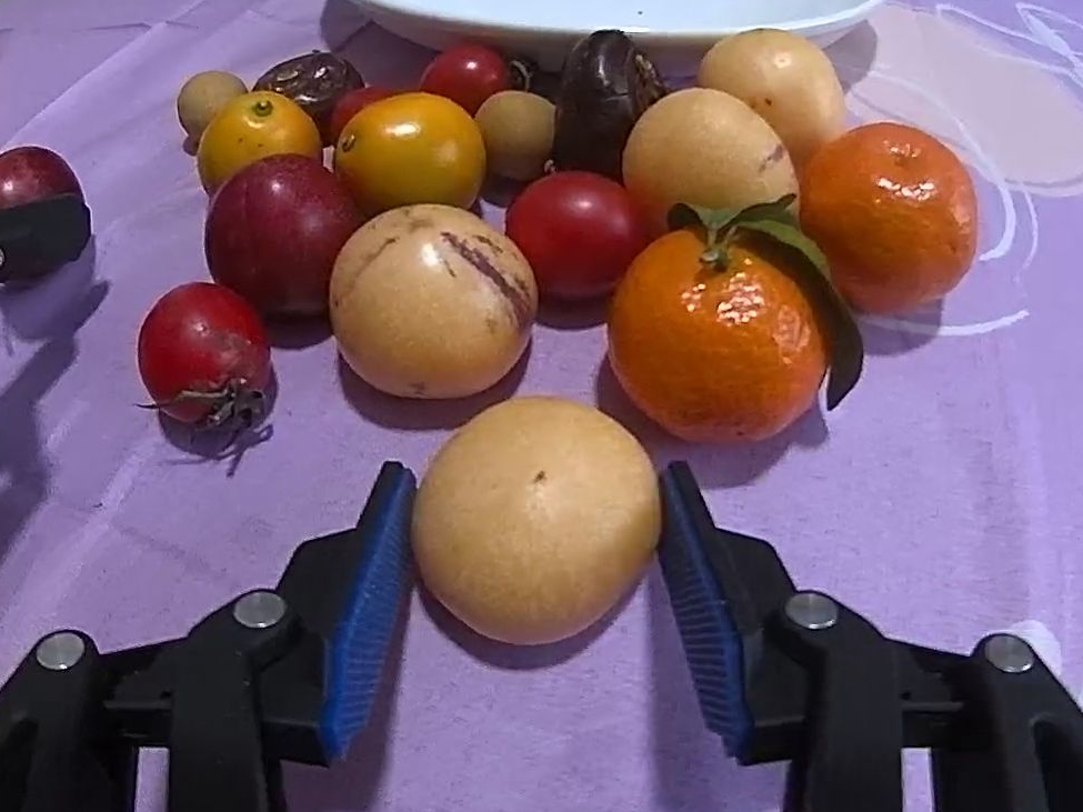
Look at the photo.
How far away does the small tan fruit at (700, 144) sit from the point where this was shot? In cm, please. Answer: 14.5 cm
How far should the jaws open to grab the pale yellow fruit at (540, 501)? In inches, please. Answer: 1.5 in
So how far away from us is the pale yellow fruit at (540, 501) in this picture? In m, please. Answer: 0.103 m
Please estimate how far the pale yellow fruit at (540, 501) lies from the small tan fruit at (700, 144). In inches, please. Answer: 3.4 in
